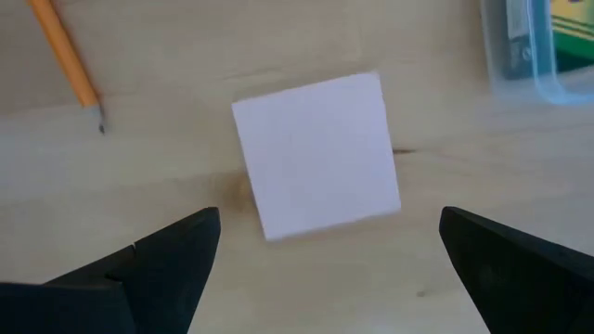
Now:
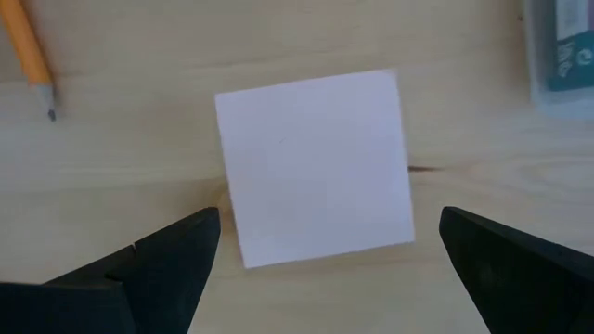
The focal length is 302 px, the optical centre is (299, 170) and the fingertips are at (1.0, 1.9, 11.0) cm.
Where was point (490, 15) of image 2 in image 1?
[454, 17]
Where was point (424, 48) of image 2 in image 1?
[401, 50]
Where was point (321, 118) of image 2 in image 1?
[320, 116]
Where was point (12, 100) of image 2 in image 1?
[69, 119]
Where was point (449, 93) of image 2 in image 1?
[423, 86]
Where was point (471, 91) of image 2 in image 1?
[440, 84]
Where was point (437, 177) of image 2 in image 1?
[416, 157]
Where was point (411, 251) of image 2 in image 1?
[398, 218]
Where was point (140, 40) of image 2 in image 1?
[166, 61]
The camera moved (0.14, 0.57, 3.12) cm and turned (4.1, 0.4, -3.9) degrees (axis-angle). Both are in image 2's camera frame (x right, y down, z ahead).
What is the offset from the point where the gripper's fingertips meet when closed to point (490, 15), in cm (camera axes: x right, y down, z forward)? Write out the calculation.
In image 1: (454, 17)
Lens distortion: small
Without the rotation = (454, 17) rotated by (-4.1, -0.4, 3.9) degrees = (456, 54)
Shift in y = 54 - 15 = 39 px
Pixels from centre = 54 - 170 = -116 px
Depth = (focal length * move down - pixels from centre * move ahead) / shift = (302 * 0.57 - (-116) * 3.12) / 39 = (172.14 - (-361.92)) / 39 = 534.06 / 39 = 13.7 cm
Right of the camera ≈ 8.8 cm
Down from the camera ≈ -7.2 cm
Offset = (right, down, depth) - fingertips = (8.8, -7.2, 13.7) - (1.0, 1.9, 11.0) = (7.8, -9.1, 2.7) cm
Would the fingertips close on that exact spot? no
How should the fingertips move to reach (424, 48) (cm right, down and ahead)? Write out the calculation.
In image 1: (401, 50)
Lens distortion: small
Without the rotation = (401, 50) rotated by (-4.1, -0.4, 3.9) degrees = (403, 81)
Shift in y = 81 - 48 = 33 px
Pixels from centre = 81 - 170 = -89 px
Depth = (focal length * move down - pixels from centre * move ahead) / shift = (302 * 0.57 - (-89) * 3.12) / 33 = (172.14 - (-277.68)) / 33 = 449.82 / 33 = 13.6 cm
Right of the camera = (x - centre x) * depth / focal length = (424 - 299) * 13.6 / 302 = 5.6 cm
Down from the camera = (y - centre y) * depth / focal length = (48 - 170) * 13.6 / 302 = -5.5 cm
Offset = (right, down, depth) - fingertips = (5.6, -5.5, 13.6) - (1.0, 1.9, 11.0) = (4.6, -7.4, 2.6) cm
Would the fingertips close on that exact spot? no
